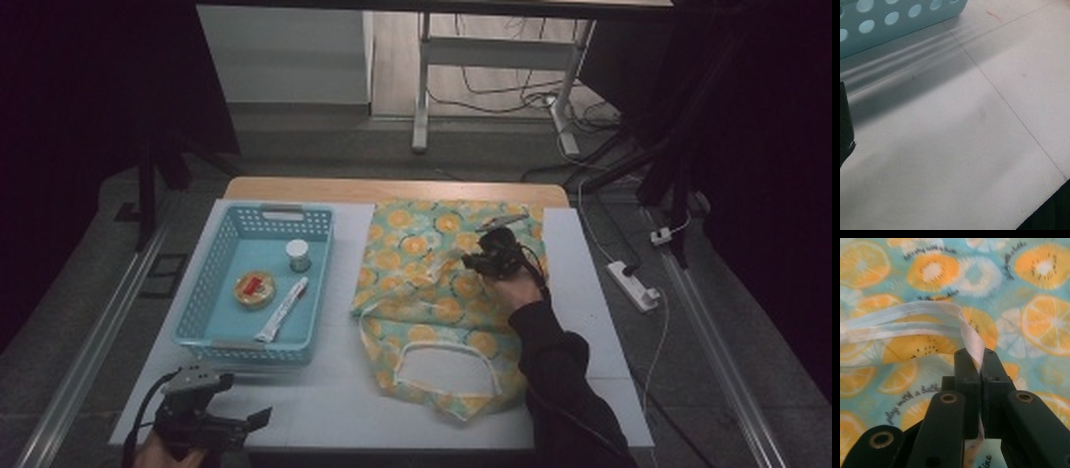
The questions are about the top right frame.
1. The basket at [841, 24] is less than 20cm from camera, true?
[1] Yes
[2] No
[1] Yes
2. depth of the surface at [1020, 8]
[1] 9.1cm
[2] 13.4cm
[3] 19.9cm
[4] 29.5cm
[3] 19.9cm
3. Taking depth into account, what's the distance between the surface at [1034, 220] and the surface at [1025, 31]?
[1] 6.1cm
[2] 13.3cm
[2] 13.3cm
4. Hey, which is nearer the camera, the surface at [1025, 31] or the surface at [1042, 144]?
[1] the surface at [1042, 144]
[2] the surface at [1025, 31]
[1] the surface at [1042, 144]
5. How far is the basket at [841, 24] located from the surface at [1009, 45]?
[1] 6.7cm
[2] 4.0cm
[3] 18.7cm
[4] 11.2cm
[4] 11.2cm
